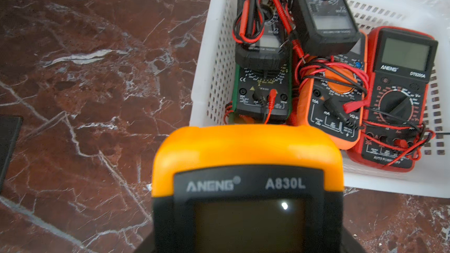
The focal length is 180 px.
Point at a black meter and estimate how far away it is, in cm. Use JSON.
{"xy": [327, 30], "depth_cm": 19.2}
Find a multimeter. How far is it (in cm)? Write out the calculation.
Location: (248, 184)
Edge pixels: (152, 198), (342, 198)
Span in the image = 342 − 152 = 190 px
Real span ≈ 6.5 cm
Depth = focal length × real span / span in the image = 180 × 6.5 / 190 = 6.2 cm
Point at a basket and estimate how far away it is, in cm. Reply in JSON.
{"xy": [437, 178], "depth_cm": 22.7}
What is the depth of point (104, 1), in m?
0.315
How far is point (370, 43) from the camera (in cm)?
25.6
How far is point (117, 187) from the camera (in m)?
0.258
